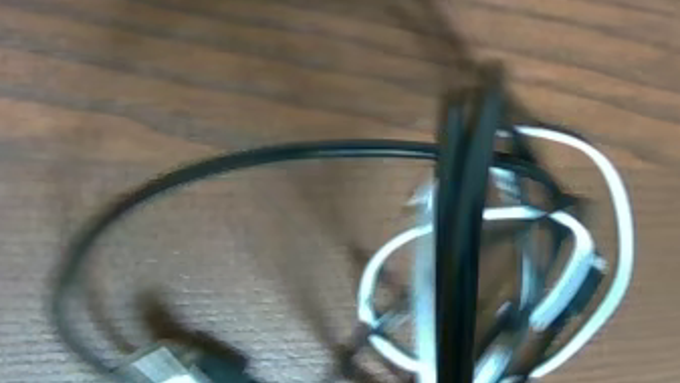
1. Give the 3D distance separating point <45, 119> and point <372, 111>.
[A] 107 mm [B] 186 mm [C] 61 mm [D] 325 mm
[A]
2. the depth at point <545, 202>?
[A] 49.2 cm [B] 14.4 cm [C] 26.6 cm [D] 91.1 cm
[C]
